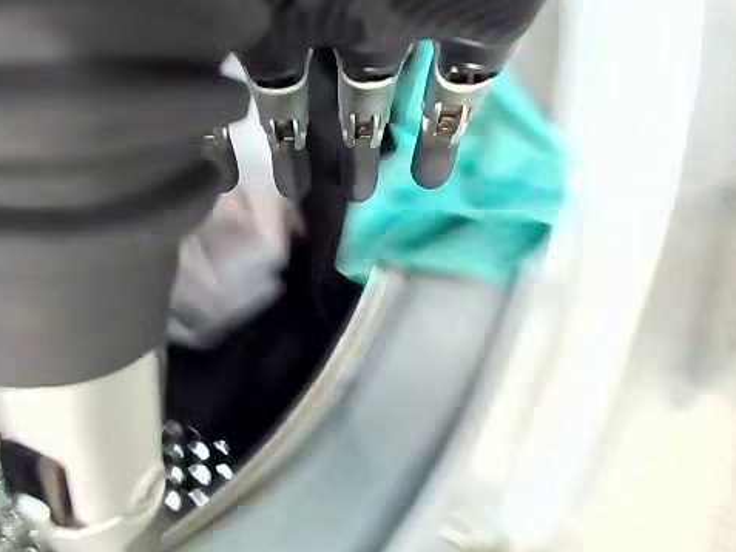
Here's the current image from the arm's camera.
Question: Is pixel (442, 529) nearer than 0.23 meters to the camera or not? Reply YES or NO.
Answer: YES

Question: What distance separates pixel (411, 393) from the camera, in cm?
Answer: Maybe 17.3 centimeters.

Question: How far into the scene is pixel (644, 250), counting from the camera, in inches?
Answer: I'd estimate 7.7 inches.

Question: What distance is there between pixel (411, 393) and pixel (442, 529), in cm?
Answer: Roughly 4.5 centimeters in a straight line.

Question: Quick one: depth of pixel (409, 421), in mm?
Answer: The camera is 169 millimeters from pixel (409, 421).

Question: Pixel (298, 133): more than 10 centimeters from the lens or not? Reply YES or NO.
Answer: YES

